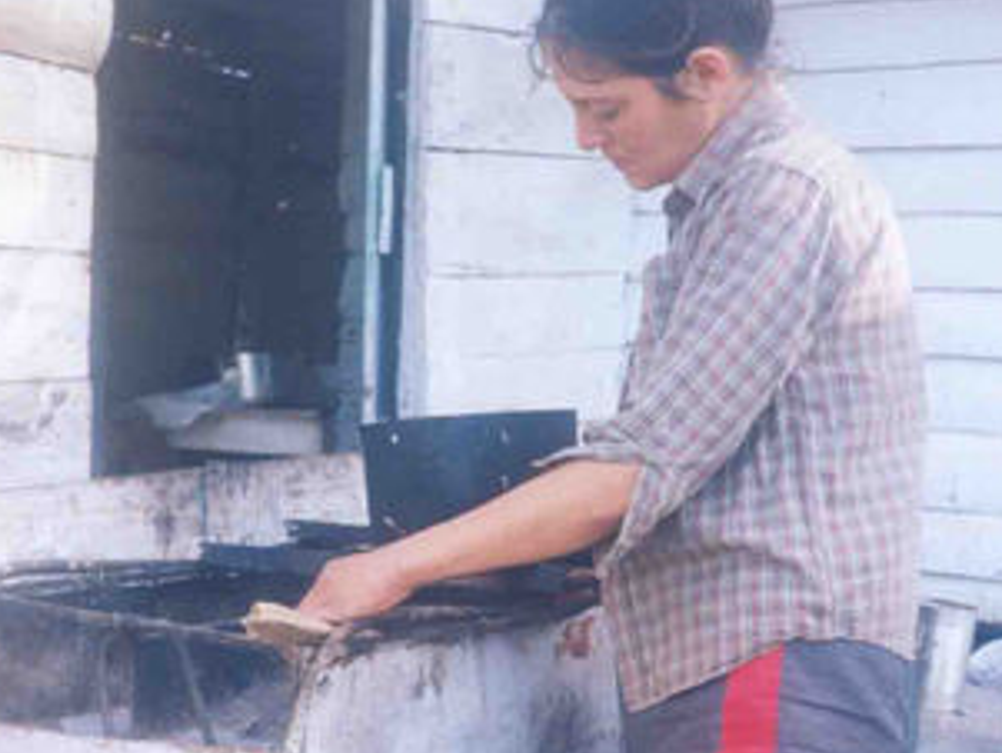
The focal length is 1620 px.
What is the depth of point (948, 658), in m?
3.148
